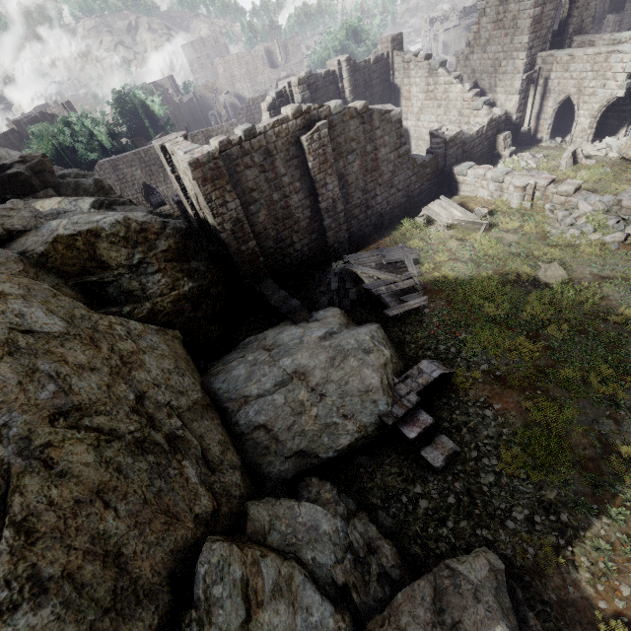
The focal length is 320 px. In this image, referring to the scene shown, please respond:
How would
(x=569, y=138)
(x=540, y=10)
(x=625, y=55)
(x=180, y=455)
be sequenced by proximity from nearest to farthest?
1. (x=180, y=455)
2. (x=625, y=55)
3. (x=540, y=10)
4. (x=569, y=138)

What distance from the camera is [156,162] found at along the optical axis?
3134cm

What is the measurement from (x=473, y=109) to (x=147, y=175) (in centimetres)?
2987

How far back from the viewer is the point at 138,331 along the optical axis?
9633mm

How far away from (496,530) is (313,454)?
467cm

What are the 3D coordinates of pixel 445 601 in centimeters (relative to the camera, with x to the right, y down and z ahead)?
(230, 508, 559)

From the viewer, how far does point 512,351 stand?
1049 cm

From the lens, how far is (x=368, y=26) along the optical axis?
70.8 meters

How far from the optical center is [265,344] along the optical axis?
474 inches

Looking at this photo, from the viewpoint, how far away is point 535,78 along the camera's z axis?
21094 mm

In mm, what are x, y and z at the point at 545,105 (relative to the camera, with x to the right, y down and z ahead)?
(16407, -15001, 22484)

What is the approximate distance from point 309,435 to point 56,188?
19517mm

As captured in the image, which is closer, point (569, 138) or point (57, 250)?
point (57, 250)

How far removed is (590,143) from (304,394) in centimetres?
2608

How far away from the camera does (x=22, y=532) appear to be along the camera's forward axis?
4.45 m

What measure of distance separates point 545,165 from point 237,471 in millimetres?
24394

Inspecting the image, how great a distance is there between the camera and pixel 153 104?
1880 inches

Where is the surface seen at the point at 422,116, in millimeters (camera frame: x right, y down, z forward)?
(8397, -15595, 24766)

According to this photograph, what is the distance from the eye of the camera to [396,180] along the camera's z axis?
59.9ft

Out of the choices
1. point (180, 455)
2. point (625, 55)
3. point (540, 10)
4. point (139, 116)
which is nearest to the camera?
point (180, 455)

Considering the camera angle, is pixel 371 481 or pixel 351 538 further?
pixel 371 481

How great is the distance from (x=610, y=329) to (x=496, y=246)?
5.97 m

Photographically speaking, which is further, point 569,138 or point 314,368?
point 569,138
